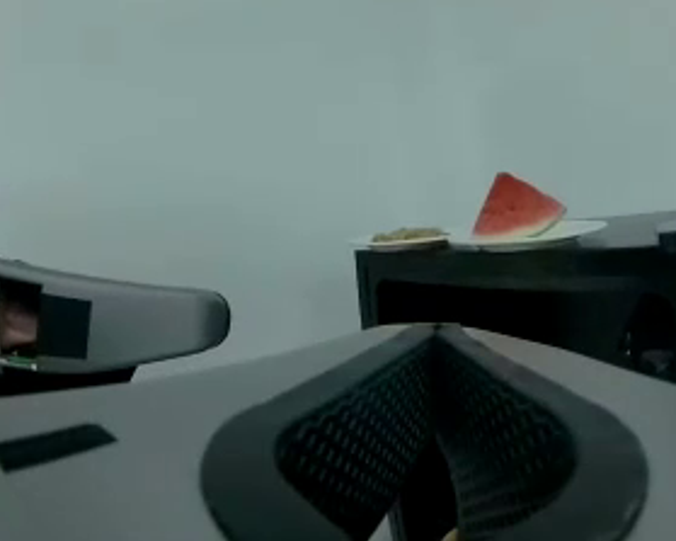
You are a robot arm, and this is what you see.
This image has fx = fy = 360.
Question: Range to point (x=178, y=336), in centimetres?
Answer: About 16.7cm.

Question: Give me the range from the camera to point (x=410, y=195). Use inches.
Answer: About 34.2in.

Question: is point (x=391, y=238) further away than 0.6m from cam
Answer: No.

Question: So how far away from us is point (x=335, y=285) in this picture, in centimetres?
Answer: About 78.6cm.

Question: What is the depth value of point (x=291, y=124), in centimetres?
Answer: About 70.1cm.

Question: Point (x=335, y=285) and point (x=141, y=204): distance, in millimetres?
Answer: About 390mm.

